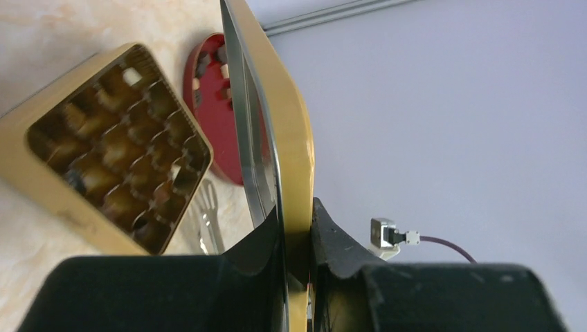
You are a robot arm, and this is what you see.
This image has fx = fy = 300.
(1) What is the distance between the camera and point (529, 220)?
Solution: 736mm
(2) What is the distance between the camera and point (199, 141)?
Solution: 422mm
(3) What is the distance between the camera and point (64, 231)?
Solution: 287mm
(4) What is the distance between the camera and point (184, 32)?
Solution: 498mm
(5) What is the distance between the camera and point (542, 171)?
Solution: 717mm
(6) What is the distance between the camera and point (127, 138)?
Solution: 313mm
